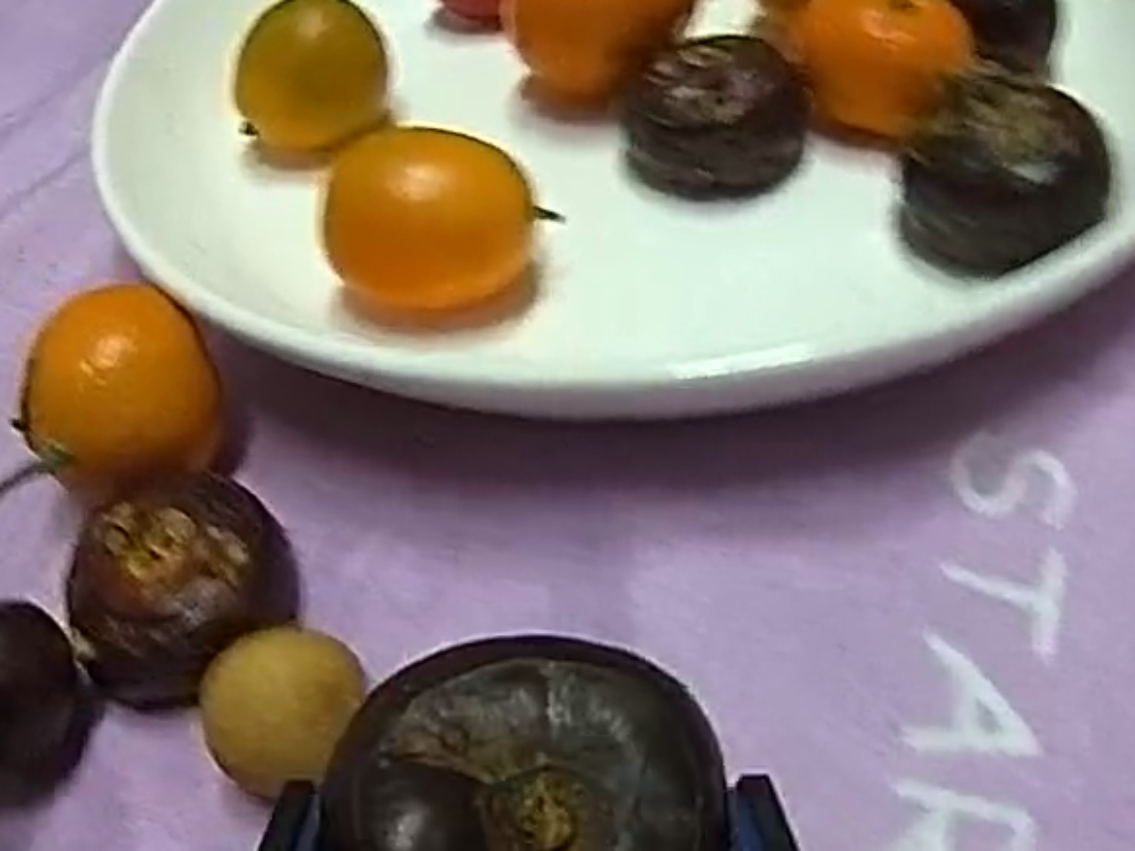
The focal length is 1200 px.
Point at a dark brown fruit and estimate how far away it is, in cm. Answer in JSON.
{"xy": [179, 570], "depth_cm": 18.3}
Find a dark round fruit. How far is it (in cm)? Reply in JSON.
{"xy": [525, 799], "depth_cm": 10.7}
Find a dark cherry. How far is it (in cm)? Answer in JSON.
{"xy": [1011, 8], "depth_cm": 23.0}
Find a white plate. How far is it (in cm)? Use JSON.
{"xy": [665, 307], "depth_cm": 22.0}
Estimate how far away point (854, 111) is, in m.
0.231
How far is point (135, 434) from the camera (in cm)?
19.7
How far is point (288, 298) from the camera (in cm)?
23.5
